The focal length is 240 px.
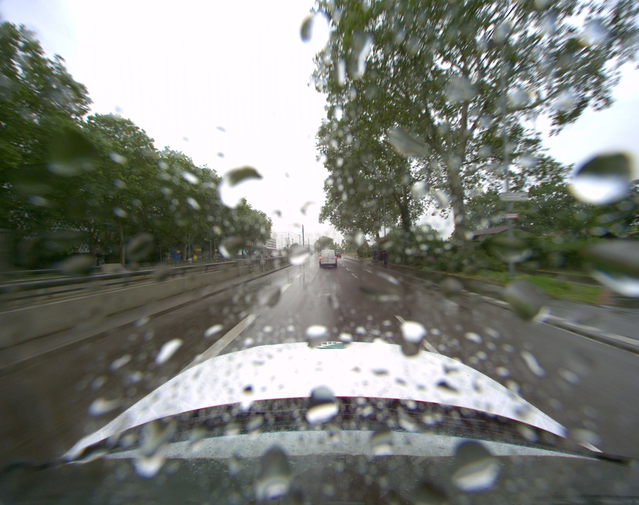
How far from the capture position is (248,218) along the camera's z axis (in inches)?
2576

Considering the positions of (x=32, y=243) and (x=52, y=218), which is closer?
(x=52, y=218)

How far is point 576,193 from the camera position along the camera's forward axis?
5129cm

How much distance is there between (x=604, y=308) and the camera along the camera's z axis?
5.04 meters

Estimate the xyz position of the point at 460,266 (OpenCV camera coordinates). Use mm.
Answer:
(7677, 851, 13401)

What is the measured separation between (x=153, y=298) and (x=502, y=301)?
29.7 feet

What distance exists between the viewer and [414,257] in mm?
19172

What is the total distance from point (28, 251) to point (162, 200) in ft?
50.0

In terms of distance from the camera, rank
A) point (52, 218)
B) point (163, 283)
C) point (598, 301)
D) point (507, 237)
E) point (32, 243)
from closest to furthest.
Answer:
1. point (598, 301)
2. point (163, 283)
3. point (507, 237)
4. point (52, 218)
5. point (32, 243)

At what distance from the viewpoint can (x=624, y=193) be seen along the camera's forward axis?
1971 cm

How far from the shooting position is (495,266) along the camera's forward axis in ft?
39.5

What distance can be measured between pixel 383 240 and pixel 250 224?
170 ft

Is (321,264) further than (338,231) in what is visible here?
No

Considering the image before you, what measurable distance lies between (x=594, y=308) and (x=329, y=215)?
45404 millimetres

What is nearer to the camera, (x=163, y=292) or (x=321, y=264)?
(x=163, y=292)

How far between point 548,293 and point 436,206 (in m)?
21.1

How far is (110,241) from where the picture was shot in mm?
47128

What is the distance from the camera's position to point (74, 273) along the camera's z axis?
4.79m

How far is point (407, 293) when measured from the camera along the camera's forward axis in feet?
24.5

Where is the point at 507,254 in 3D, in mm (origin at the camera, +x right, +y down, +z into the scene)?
(13206, 250, 17196)

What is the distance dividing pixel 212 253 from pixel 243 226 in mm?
12245

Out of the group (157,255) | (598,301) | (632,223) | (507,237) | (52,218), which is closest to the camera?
(598,301)

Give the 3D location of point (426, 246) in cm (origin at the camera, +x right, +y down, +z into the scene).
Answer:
(743, -30, 1740)
